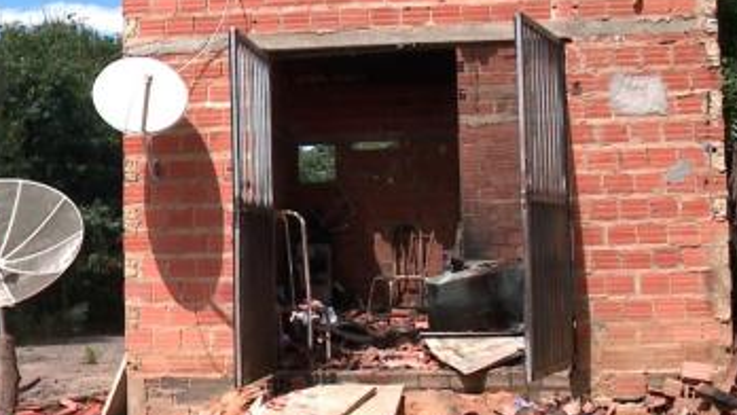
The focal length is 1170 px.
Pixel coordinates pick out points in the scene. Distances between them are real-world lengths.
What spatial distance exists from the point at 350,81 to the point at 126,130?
7046 millimetres

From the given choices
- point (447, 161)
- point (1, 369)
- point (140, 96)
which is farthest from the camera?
point (447, 161)

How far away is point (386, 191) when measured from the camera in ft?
53.3

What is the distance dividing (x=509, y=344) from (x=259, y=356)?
6.61ft

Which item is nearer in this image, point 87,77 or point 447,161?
point 447,161

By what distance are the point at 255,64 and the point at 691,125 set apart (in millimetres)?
3493

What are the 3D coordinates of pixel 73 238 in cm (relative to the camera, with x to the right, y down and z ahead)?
(-285, 30, 1108)

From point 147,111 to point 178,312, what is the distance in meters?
1.71

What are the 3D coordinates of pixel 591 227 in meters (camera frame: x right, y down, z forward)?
(1.77, 0.16, 9.49)

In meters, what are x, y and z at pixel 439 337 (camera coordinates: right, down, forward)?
(0.58, 1.08, 9.77)

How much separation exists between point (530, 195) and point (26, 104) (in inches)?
851

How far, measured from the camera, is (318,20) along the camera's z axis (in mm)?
9662

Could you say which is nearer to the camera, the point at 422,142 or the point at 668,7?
the point at 668,7

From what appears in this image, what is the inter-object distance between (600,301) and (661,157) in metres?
1.24

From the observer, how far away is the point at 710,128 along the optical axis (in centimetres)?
946

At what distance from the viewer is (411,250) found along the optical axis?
16.1m

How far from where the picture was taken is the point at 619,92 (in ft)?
31.1

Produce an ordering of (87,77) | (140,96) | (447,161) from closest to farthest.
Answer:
(140,96), (447,161), (87,77)

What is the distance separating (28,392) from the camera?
1362 cm

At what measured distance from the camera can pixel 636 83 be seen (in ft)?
31.1

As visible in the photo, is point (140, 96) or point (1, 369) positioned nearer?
point (140, 96)

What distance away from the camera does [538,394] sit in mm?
9401

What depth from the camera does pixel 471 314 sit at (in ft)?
32.1
